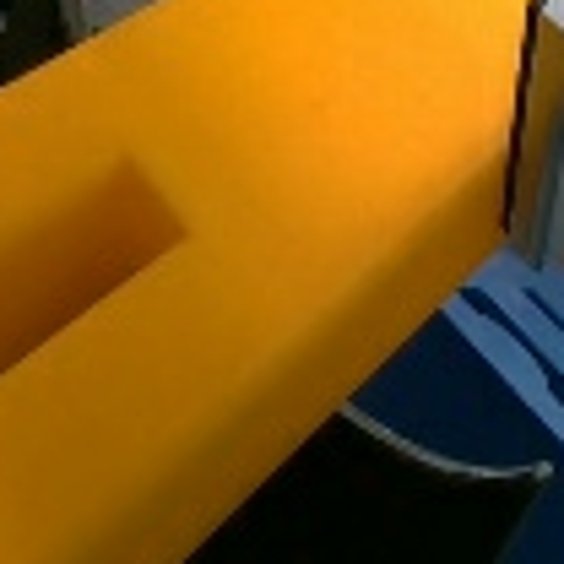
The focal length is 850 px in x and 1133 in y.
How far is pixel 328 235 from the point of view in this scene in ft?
0.37

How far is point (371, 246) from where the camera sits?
0.367 ft

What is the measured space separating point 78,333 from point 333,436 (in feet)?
0.13

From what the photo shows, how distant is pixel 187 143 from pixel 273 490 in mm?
41

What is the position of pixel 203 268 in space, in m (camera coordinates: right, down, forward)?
(-0.010, -0.001, 0.109)

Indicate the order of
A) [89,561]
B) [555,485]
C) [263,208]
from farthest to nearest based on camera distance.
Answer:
1. [555,485]
2. [263,208]
3. [89,561]

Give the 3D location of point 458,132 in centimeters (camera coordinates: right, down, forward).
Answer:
(2.6, -1.6, 12.1)

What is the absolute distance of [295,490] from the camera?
127 mm

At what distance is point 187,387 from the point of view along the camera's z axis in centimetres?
10.1

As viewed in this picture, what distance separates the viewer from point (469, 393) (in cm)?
24.2

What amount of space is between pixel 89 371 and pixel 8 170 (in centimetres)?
2.6

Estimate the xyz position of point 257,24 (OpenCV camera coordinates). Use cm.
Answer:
(-0.4, -3.0, 13.0)

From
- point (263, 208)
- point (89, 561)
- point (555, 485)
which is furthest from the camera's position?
point (555, 485)

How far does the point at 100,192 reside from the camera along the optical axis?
115 millimetres

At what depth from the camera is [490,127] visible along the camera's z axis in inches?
4.78

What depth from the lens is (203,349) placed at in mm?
103

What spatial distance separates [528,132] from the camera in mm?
109

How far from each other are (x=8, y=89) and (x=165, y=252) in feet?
0.09

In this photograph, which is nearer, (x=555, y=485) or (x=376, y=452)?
(x=376, y=452)

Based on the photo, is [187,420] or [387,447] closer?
[187,420]

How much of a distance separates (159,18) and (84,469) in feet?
0.18

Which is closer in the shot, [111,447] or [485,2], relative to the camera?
[111,447]

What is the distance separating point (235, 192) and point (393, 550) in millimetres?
44
